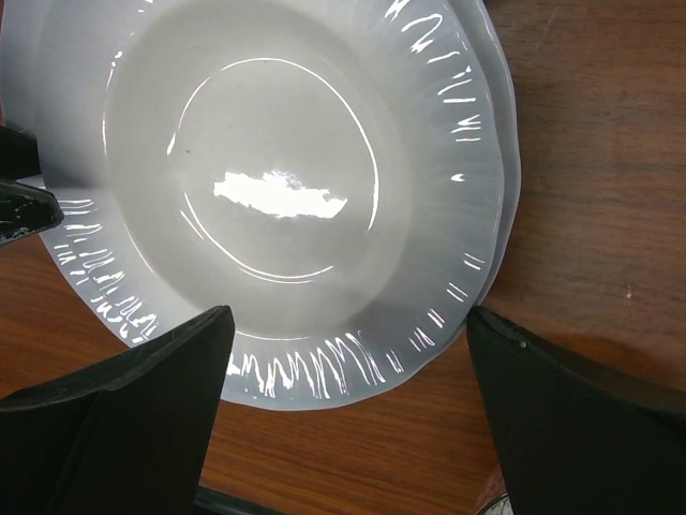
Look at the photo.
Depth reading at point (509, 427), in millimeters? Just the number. 109
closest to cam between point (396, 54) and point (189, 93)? point (396, 54)
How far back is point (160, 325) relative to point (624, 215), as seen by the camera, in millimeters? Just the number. 34
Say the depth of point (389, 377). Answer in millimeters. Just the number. 163
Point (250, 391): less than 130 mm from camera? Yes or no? No.
